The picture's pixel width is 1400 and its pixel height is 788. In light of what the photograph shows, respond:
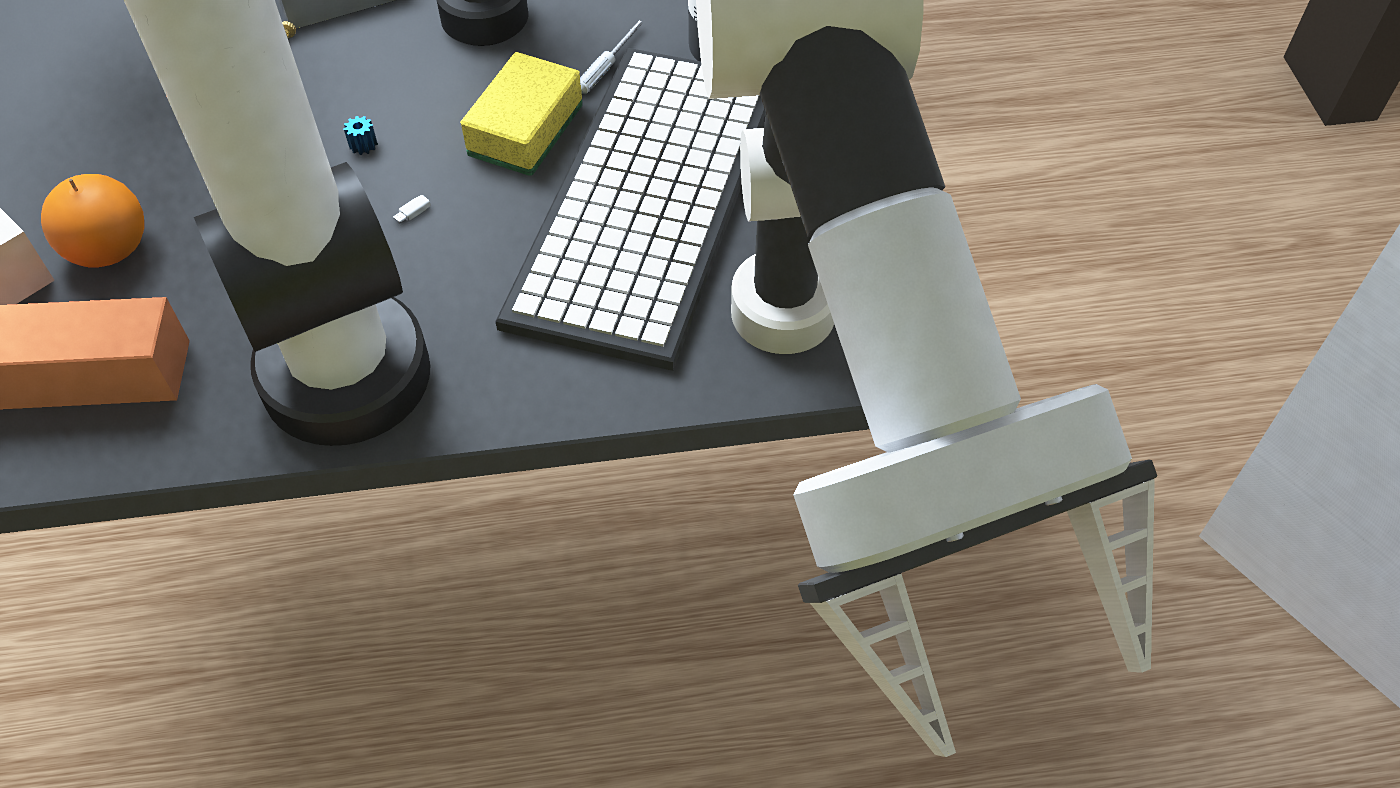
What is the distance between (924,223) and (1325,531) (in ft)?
4.152

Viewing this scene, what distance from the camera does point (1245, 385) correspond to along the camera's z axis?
1769 mm

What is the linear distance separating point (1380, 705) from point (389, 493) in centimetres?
123.2

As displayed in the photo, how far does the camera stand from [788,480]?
168.3 cm

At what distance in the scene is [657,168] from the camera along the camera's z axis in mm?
982

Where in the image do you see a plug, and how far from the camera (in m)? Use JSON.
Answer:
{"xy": [412, 209], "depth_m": 0.971}

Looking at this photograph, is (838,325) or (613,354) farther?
(613,354)

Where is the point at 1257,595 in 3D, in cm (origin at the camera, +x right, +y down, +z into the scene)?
(68.6, 24.8, 158.6)

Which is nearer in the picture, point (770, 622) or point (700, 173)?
point (700, 173)

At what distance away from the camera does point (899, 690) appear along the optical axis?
36.3 centimetres

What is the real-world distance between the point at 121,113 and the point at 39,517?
369 mm

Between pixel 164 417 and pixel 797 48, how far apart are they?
643 mm

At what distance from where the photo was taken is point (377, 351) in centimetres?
84.6

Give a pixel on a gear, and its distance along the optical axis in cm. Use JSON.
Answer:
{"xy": [360, 135], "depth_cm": 100.1}

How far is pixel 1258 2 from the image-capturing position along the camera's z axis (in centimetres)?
224.0

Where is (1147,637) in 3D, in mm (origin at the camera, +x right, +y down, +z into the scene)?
(135, 73, 389)

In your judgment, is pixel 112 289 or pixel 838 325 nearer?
pixel 838 325

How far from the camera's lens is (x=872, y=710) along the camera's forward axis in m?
1.502

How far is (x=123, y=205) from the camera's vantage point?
91.7 centimetres
